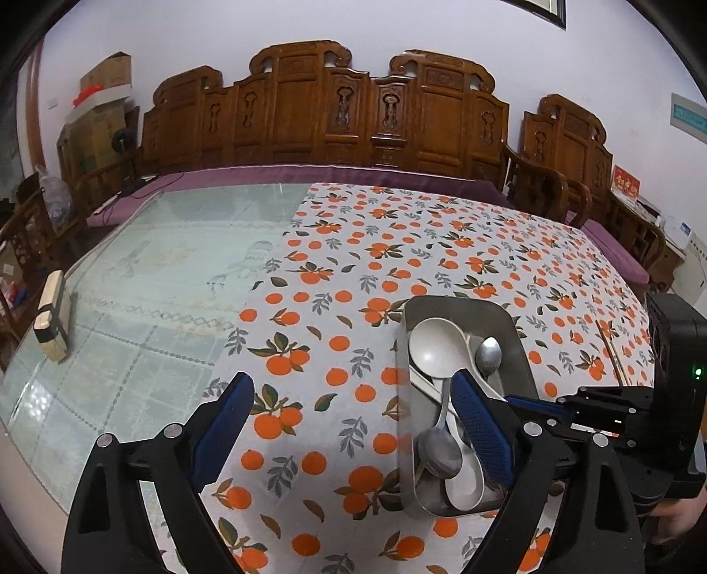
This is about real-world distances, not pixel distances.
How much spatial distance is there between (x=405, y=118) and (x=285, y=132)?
581 mm

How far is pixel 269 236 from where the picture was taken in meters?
0.45

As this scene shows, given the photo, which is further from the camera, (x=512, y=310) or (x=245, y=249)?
(x=245, y=249)

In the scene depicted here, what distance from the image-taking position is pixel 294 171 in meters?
1.06

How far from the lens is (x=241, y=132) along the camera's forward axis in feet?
3.67

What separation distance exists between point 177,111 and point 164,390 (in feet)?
5.40

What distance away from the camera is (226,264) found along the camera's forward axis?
392mm

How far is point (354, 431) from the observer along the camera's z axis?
0.720ft

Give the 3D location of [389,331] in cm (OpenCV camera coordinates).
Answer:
(4.1, 3.5, 30.5)

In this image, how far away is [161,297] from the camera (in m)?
0.33

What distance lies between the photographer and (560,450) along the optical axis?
0.05 m

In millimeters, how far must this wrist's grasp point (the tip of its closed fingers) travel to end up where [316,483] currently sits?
128

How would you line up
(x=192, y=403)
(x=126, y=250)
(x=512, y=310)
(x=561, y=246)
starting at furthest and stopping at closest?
(x=561, y=246)
(x=126, y=250)
(x=512, y=310)
(x=192, y=403)

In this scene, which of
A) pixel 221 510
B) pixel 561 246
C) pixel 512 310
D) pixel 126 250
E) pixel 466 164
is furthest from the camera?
pixel 466 164

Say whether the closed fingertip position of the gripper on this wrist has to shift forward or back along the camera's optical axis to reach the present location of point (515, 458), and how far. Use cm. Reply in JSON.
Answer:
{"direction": "back", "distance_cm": 7.1}

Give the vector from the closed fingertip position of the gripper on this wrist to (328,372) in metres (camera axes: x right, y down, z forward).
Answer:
(-0.024, 0.037, 0.133)

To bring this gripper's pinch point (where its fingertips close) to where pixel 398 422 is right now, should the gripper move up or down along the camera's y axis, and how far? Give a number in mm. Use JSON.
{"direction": "down", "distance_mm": 75}

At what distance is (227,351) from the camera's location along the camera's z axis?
0.883 ft

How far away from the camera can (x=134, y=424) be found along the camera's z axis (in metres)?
0.20

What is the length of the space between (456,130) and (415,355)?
48.81 inches

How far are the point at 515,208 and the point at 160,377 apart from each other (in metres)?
1.24

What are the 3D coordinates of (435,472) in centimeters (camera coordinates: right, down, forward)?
(6.0, 12.5, 16.3)

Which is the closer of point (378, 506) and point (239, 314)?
point (378, 506)

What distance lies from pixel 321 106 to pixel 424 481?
1.39 metres

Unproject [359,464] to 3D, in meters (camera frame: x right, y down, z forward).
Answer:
(0.005, 0.136, 0.196)

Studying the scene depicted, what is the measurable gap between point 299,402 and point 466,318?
0.20m

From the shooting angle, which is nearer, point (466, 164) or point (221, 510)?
point (221, 510)
